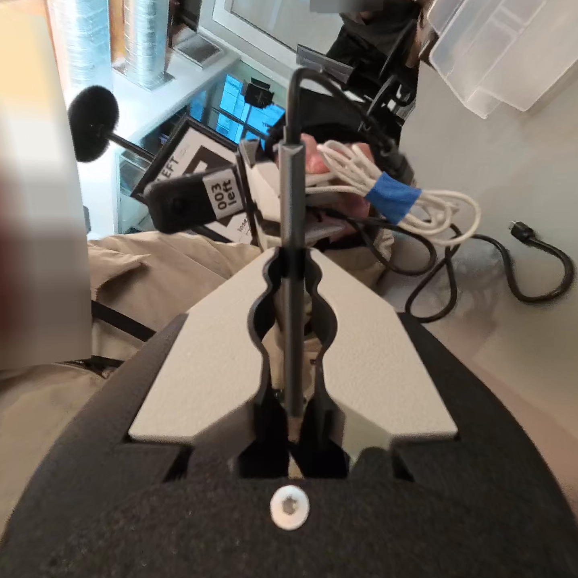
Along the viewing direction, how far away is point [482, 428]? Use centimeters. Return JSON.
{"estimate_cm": 6}
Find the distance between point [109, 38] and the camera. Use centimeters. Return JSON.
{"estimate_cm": 277}
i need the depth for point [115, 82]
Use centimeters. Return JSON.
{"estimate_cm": 342}
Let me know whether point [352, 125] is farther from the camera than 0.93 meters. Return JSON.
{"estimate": true}
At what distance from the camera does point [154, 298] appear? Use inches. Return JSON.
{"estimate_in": 17}
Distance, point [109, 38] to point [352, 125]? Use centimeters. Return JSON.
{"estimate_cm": 267}
